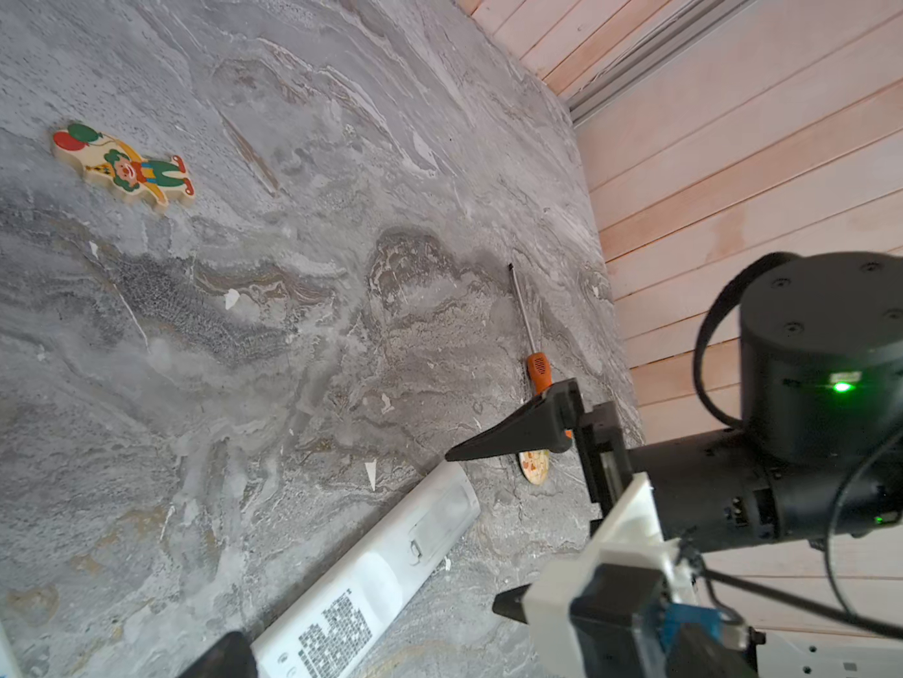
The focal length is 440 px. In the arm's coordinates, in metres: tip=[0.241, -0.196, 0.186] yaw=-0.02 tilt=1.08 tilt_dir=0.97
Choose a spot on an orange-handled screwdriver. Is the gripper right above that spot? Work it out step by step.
Orange-handled screwdriver: at (538, 370)
Where the gripper would land: (188, 616)
Offset right in the image ≈ 0.291 m
Offset up in the image ≈ 0.207 m
Image right, in the arm's axes = (cos(yaw), sin(yaw)) = (cos(-0.02), sin(-0.02)) = (1.000, -0.020)
Image up, in the arm's axes = (-sin(yaw), cos(yaw)) = (0.020, 1.000)
Move = offset right × image right + offset up × image up = 0.291 × (1.000, -0.020) + 0.207 × (0.020, 1.000) = (0.295, 0.201) m
Target = tip + move = (0.241, -0.196) + (0.295, 0.201) = (0.536, 0.005) m
Distance to move = √(0.295² + 0.201²) = 0.357 m
Lined up (within 0.02 m)? 0.357 ≥ 0.02, so no
